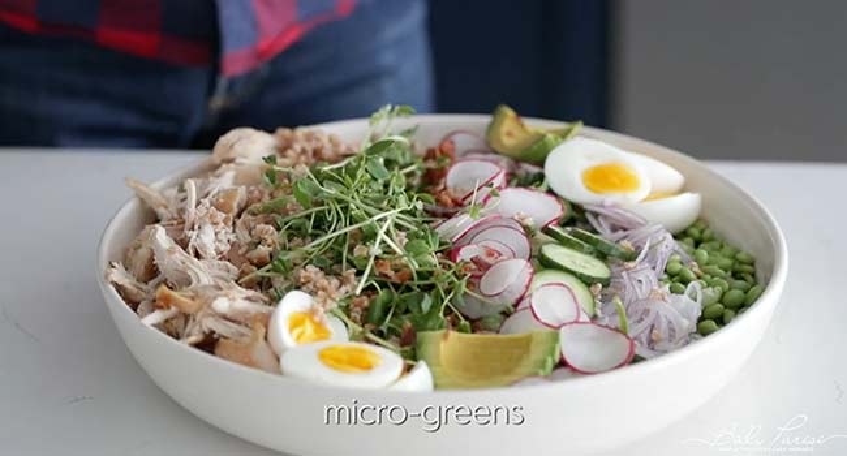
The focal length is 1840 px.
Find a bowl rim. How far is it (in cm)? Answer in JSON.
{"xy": [611, 374], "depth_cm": 74.4}
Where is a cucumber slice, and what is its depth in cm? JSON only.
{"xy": [575, 263], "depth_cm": 85.2}
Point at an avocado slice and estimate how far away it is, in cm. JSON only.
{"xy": [486, 357], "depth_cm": 77.9}
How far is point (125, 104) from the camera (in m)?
1.194
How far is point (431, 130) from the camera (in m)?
1.015
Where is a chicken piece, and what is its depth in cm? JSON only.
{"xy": [244, 146], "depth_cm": 94.2}
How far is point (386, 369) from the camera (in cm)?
75.7
